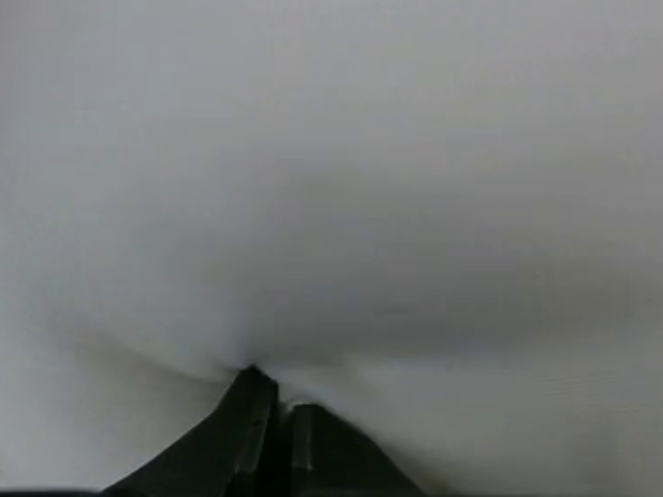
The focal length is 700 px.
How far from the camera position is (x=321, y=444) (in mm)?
93

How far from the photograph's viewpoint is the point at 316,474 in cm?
8.2

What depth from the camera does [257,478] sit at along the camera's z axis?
0.274 feet

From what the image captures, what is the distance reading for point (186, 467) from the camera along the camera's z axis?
8.4 centimetres

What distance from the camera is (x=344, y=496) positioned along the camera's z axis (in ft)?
0.11

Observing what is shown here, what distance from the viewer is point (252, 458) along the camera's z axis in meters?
0.09

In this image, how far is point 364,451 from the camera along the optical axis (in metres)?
0.09
